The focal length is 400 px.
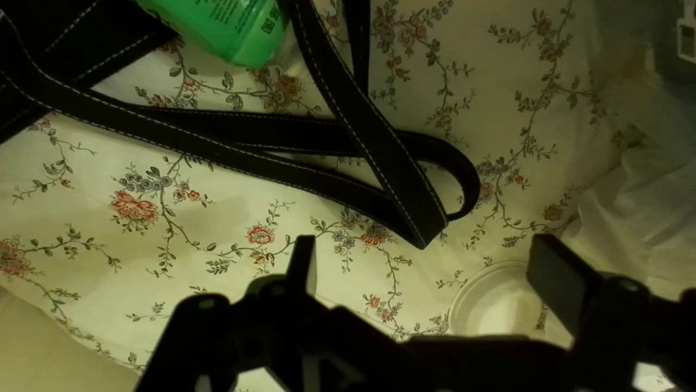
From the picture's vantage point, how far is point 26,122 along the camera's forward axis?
0.28 metres

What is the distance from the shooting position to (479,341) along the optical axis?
0.309ft

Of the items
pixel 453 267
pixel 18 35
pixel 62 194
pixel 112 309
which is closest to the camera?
pixel 18 35

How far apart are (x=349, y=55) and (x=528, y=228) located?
0.958 feet

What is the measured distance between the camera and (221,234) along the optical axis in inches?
14.83

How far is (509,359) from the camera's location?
0.294ft

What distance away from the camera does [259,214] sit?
37.8 centimetres

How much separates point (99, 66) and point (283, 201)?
17.8 centimetres

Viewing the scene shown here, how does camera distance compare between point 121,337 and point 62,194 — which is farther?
point 121,337

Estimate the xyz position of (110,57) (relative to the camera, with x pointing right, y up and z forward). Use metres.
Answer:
(-0.164, 0.097, 0.273)

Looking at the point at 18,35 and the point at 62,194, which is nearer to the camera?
the point at 18,35

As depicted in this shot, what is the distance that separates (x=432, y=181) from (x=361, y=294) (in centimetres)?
14.9

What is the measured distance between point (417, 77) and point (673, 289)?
0.29 metres

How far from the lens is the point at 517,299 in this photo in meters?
0.48

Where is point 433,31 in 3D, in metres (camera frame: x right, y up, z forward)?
(0.071, 0.143, 0.342)

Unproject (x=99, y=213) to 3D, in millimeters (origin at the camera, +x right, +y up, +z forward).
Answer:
(-216, -12, 343)

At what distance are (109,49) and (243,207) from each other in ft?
0.53

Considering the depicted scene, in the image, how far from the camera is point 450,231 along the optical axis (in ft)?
1.46

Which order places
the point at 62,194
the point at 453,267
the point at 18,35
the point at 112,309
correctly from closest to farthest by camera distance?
the point at 18,35, the point at 62,194, the point at 112,309, the point at 453,267

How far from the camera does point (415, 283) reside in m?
0.46

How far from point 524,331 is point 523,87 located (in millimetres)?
310

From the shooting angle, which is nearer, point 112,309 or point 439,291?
point 112,309

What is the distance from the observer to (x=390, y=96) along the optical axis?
0.36 m
